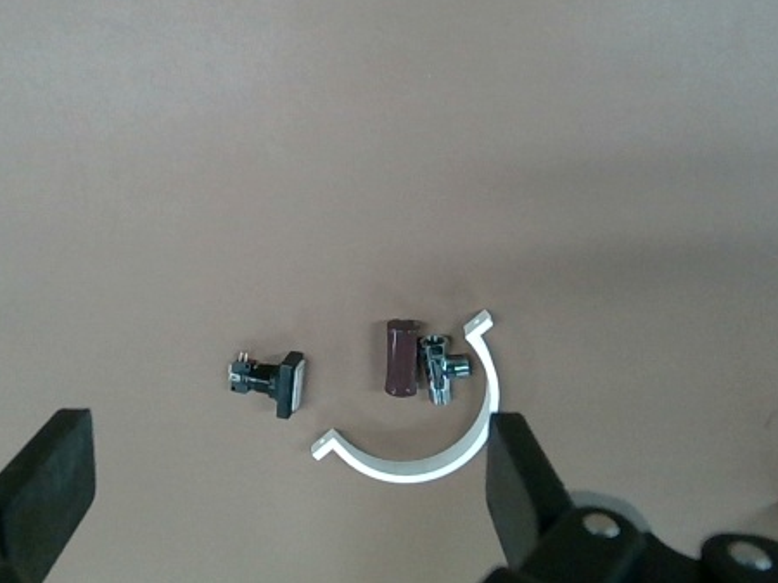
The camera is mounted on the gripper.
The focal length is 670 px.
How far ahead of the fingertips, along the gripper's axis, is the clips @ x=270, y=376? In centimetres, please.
Approx. 40.9 cm.
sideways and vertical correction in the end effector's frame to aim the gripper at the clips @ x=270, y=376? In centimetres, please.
Go 4.4 cm left and 13.1 cm down.
